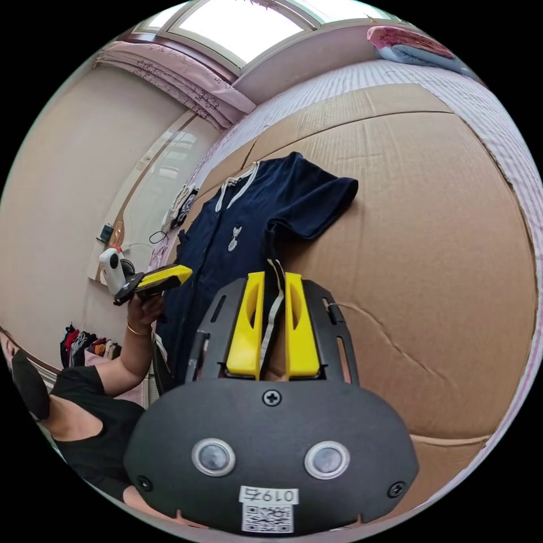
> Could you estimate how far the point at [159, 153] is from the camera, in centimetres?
115.1
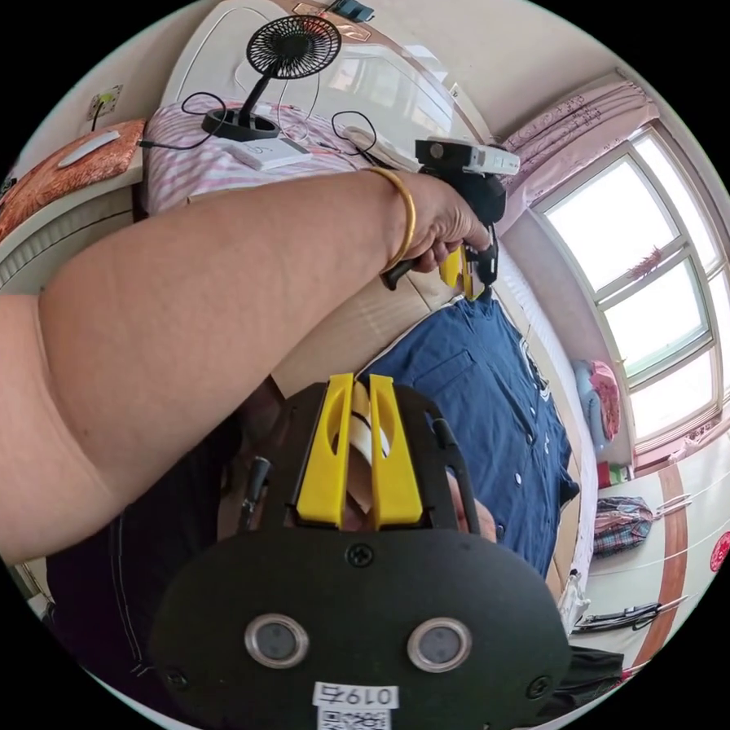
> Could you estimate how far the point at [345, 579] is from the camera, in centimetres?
3.6
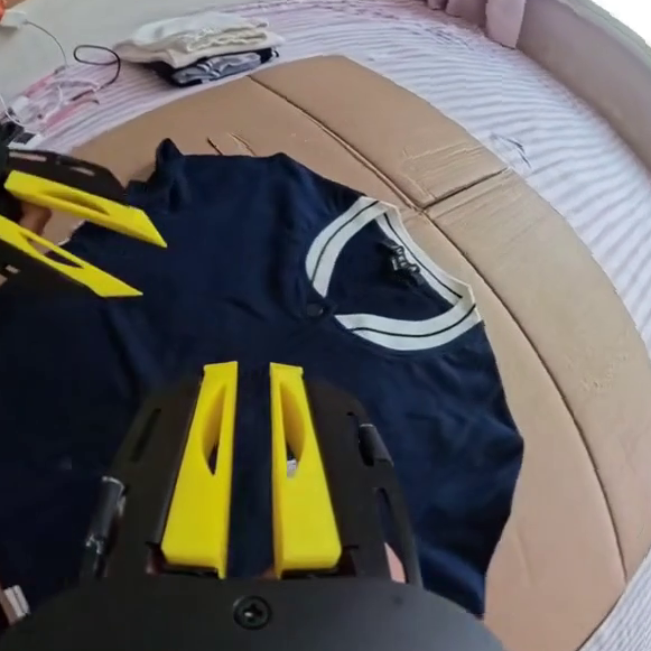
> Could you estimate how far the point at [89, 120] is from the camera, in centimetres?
54.3
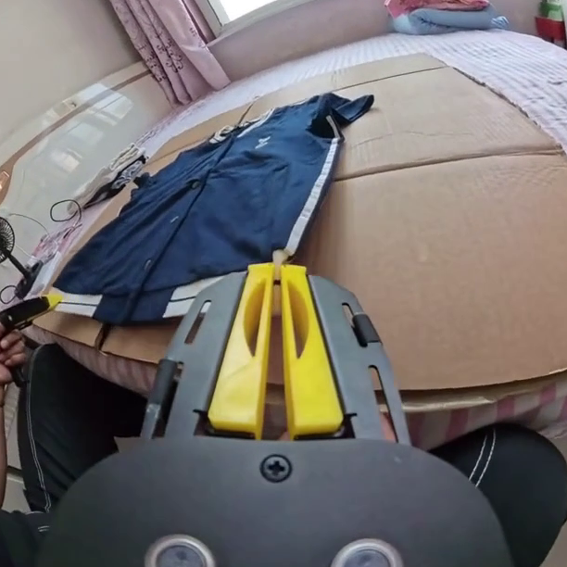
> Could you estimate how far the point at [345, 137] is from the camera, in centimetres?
43.3
